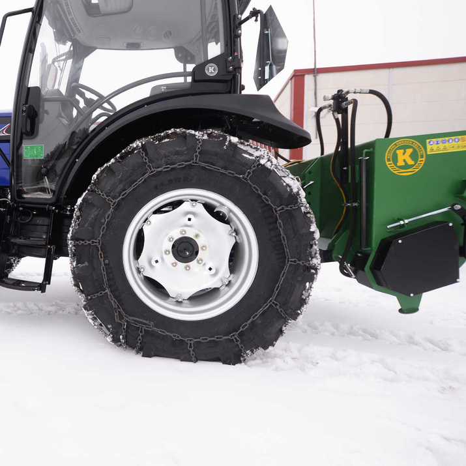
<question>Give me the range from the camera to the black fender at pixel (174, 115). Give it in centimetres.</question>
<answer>273.9 cm</answer>
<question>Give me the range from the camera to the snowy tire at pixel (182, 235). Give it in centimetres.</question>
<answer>257.6 cm</answer>
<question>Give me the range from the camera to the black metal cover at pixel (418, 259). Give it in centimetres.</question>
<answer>271.7 cm</answer>
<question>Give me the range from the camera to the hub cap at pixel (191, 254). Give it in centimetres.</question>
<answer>258.1 cm</answer>
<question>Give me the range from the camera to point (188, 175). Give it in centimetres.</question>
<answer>253.9 cm</answer>
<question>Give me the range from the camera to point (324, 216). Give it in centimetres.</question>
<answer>348.3 cm</answer>
